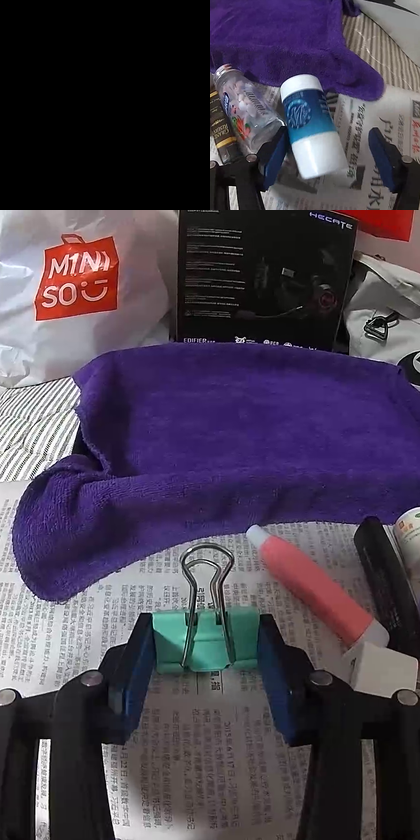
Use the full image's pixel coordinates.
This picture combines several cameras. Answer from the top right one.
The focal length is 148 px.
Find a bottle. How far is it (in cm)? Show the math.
Position in the image: (312, 125)
Edge pixels: (288, 136), (333, 122)
Size in pixels = sqrt((333 - 288)^2 + (136 - 122)^2) = 47 px
Actual size: about 3.2 cm
Distance from the camera = focal length * actual size / size in pixels = 148 * 3.2 / 47 = 10.1 cm
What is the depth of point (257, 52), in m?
0.12
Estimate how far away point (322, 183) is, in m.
0.10
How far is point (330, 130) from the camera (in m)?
0.10
